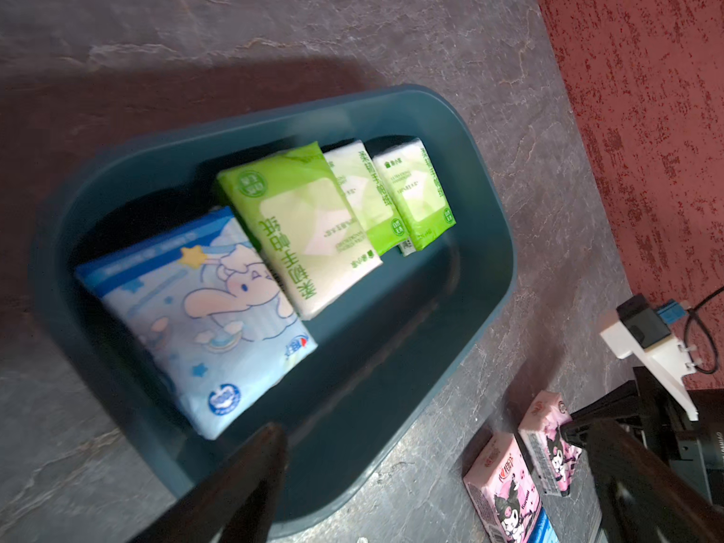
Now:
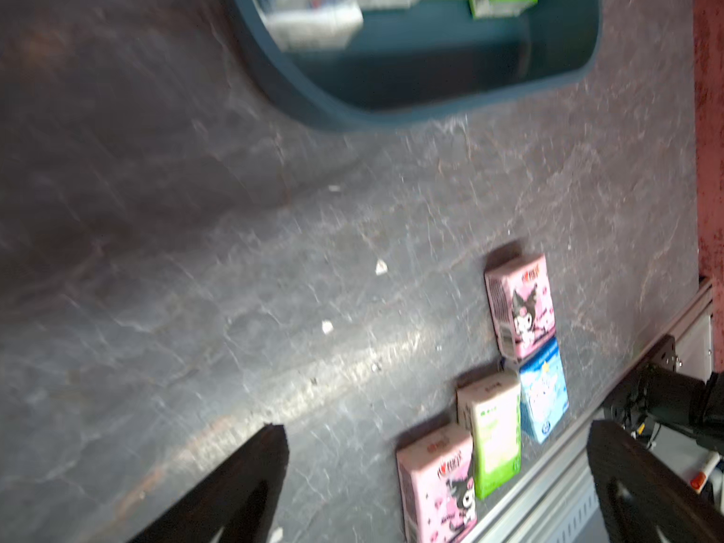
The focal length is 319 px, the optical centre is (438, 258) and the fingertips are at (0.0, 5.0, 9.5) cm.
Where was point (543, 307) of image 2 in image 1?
[525, 492]
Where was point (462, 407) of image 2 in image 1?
out of view
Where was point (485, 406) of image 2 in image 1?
out of view
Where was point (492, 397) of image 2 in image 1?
out of view
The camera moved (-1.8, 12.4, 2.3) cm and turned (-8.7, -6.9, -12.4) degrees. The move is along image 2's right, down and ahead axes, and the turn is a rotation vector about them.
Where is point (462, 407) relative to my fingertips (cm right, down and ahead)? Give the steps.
Same point in image 1: out of view, so can't triangulate
Estimated depth ≈ 25.2 cm
Right of the camera ≈ 1.9 cm
Down from the camera ≈ 11.1 cm
From the fingertips = (right, down, depth) - fingertips = (1.9, 11.1, 25.2) - (0.0, 5.0, 9.5) = (1.9, 6.1, 15.7) cm
Would the fingertips close on that exact spot? no
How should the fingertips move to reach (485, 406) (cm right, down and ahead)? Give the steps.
Same point in image 1: out of view, so can't triangulate
Estimated depth ≈ 24.0 cm
Right of the camera ≈ 3.6 cm
Down from the camera ≈ 10.4 cm
From the fingertips = (right, down, depth) - fingertips = (3.6, 10.4, 24.0) - (0.0, 5.0, 9.5) = (3.6, 5.4, 14.5) cm
Would the fingertips close on that exact spot? no
